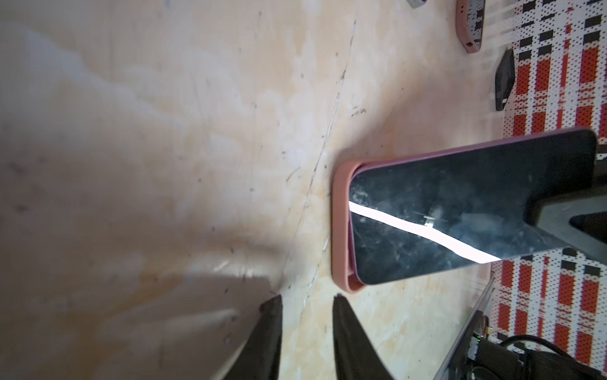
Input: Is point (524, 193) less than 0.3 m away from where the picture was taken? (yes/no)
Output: yes
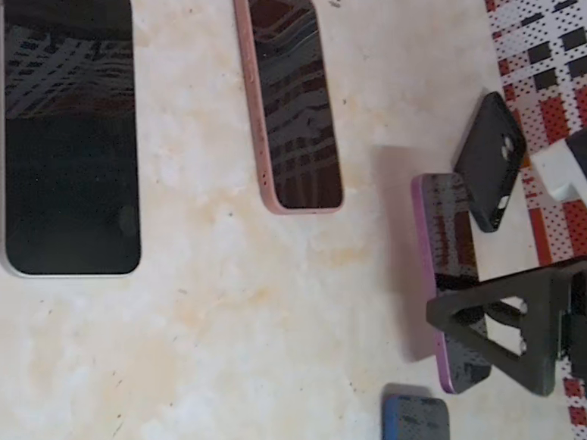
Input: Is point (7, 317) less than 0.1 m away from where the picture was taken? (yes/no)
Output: no
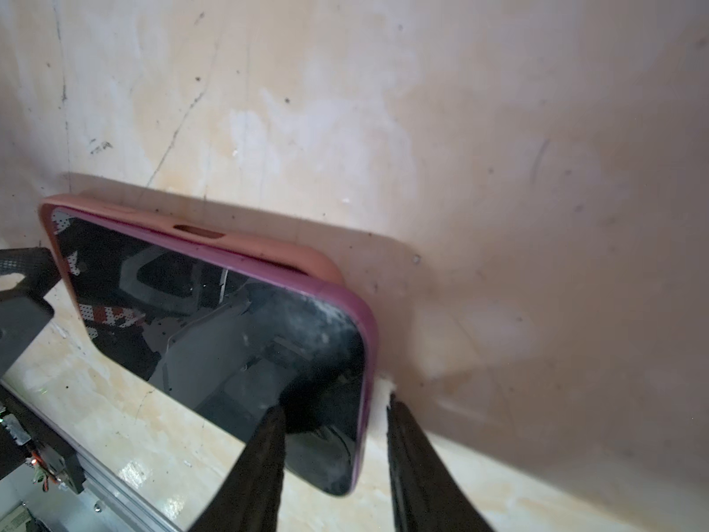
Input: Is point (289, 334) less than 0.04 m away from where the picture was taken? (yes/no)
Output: no
